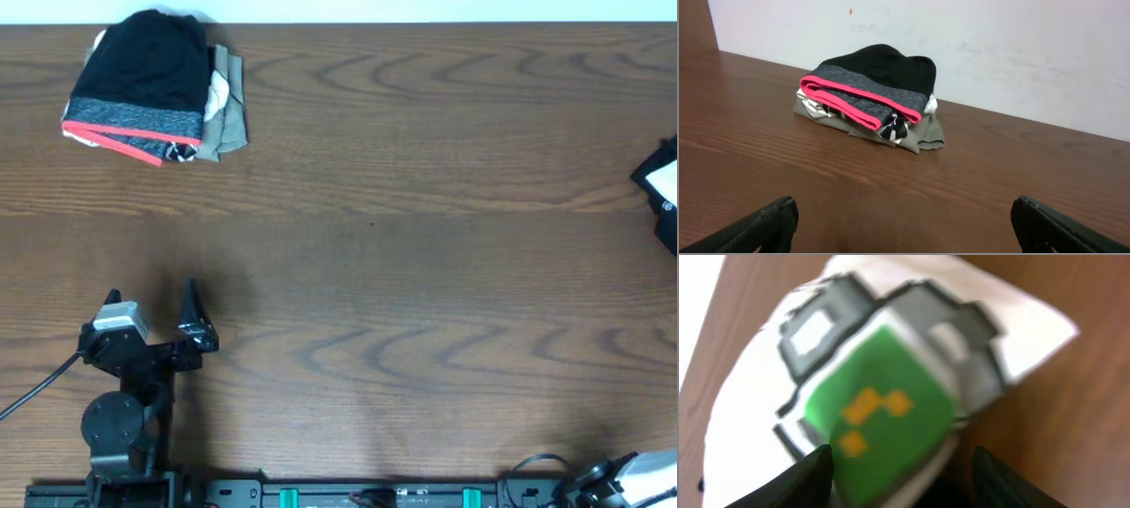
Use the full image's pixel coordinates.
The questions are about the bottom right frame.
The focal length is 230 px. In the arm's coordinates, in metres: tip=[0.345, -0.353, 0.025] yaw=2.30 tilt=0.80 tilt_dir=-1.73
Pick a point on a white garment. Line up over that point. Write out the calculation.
White garment: pixel (1017, 333)
Going straight down, the gripper lands at: (901, 464)
Offset right in the picture ≈ 0.045 m
Offset up in the picture ≈ 0.054 m
Picture right, in the arm's axes = (cos(yaw), sin(yaw)) = (cos(2.30), sin(2.30)) = (-0.666, 0.746)
Picture up, in the arm's axes = (-sin(yaw), cos(yaw)) = (-0.746, -0.666)
Move = offset right × picture right + offset up × picture up = 0.045 × (-0.666, 0.746) + 0.054 × (-0.746, -0.666) = (-0.070, -0.002) m
Goal = tip + move = (0.345, -0.353) + (-0.070, -0.002) = (0.275, -0.355) m
Distance to move = √((-0.070)² + (-0.002)²) = 0.070 m
Lined up before moving (within 0.02 m)? 0.070 ≥ 0.02, so no
